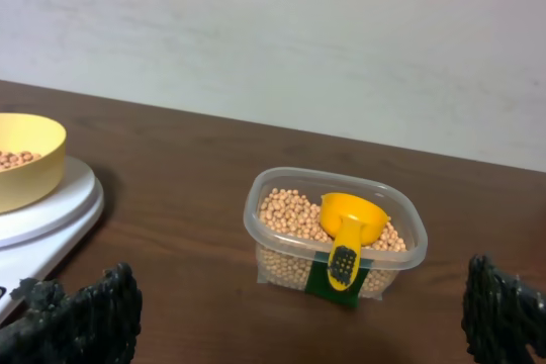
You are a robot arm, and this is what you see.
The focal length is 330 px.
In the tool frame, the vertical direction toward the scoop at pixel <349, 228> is down.
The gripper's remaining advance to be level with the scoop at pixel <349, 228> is 0.173 m.
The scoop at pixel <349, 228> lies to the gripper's right.
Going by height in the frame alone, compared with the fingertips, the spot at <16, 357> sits lower.
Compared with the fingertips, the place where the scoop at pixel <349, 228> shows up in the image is higher.
